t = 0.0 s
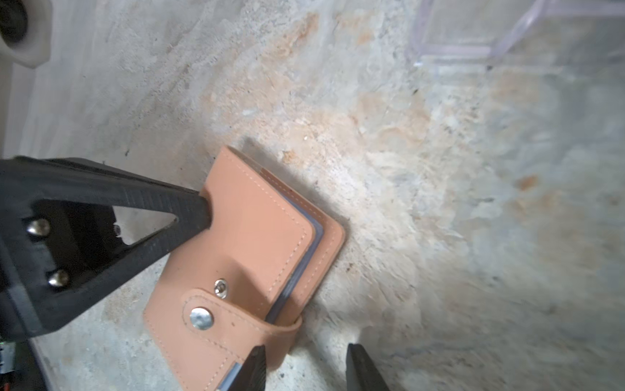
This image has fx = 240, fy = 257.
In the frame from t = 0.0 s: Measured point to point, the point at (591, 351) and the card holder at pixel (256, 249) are 10.8 cm apart.
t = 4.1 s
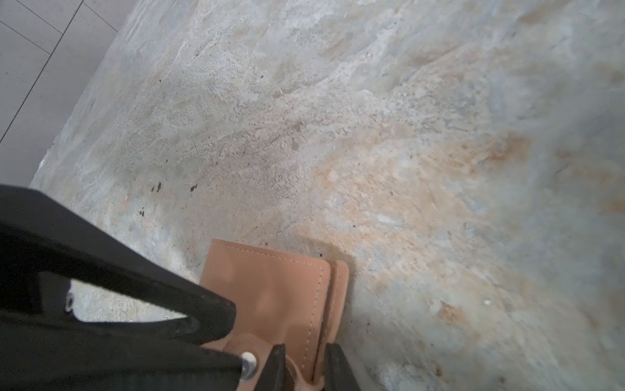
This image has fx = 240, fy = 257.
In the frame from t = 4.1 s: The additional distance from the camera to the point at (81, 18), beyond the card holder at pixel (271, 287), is 32.8 cm.
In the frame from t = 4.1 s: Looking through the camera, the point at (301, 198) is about 13.6 cm away.
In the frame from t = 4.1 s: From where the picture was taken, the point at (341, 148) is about 13.6 cm away.
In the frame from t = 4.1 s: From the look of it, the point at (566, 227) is 8.3 cm from the camera.
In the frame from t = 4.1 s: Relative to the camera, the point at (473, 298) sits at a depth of 8.6 cm.
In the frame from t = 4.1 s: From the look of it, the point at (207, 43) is 25.4 cm from the camera.
